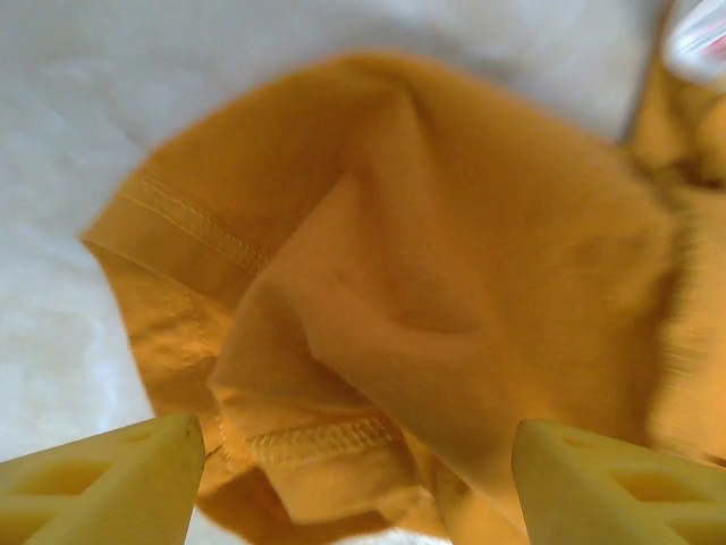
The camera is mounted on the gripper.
is the spot at 486,103 more distant from the lens than the spot at 469,446
True or false? True
what is distance of the spot at 170,290 to the camera
Report lengths in centimetres. About 14cm
For this image, determine the depth of the spot at 560,156. Report lengths in centimetres. About 13cm
How far apart are the spot at 469,446 and the spot at 170,290 in real space, point to point, in centimetres? About 10cm
How far into the scene is the spot at 246,56, counting from the camera, in centimetres? About 14cm
